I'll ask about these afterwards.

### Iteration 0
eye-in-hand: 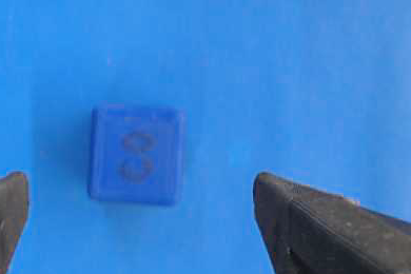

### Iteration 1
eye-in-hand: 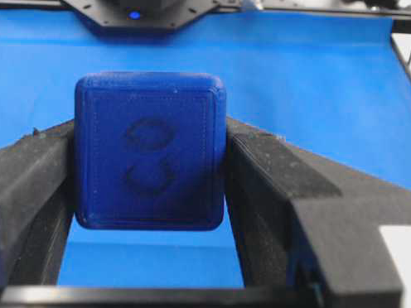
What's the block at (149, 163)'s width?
3.9 cm
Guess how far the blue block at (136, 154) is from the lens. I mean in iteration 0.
27.3 cm
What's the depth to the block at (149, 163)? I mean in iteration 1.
13.6 cm
